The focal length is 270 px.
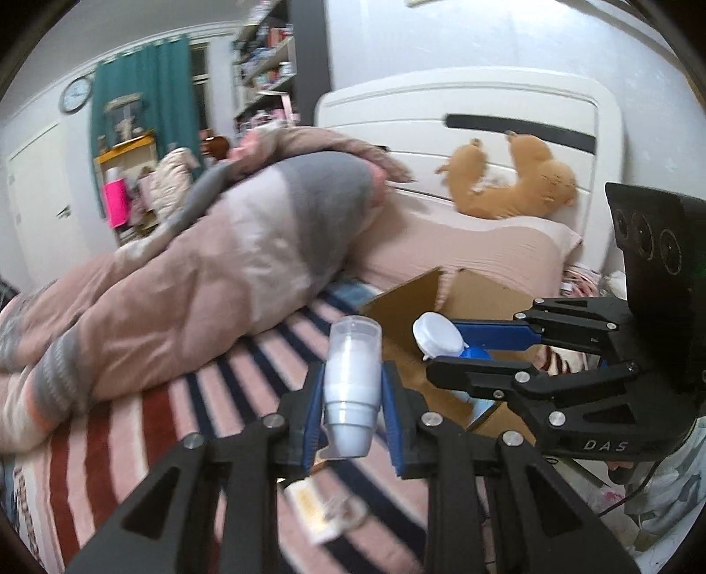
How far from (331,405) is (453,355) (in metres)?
0.073

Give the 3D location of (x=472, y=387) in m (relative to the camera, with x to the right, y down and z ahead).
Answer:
(0.053, 0.039, 0.106)

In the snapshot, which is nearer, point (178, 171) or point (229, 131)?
point (178, 171)

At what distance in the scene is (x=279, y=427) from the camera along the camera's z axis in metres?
0.075

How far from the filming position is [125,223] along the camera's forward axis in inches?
69.42

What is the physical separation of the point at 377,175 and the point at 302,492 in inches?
24.14

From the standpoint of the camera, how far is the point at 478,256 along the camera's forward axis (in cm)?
51.9

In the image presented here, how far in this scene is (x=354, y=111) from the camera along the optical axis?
1.086 m

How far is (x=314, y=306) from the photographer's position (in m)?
0.587

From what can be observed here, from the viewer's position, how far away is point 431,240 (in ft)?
2.093

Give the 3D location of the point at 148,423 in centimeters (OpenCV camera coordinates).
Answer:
(-34.1, 20.9, 32.2)

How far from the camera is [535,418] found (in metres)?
0.077

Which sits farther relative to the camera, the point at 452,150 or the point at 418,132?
the point at 418,132

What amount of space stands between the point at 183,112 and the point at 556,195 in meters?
2.987

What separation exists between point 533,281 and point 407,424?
47.8 cm

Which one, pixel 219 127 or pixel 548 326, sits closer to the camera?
pixel 548 326

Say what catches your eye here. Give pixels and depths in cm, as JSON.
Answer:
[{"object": "white cap", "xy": [437, 334], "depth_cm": 14.1}, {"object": "box", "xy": [411, 305], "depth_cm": 32.5}, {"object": "tan plush toy", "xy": [516, 181], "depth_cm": 60.3}, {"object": "pink pillow", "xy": [477, 252], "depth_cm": 53.7}, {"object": "white headboard", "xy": [486, 102], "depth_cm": 60.9}]

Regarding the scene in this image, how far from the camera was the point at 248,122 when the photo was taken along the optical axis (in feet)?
6.333
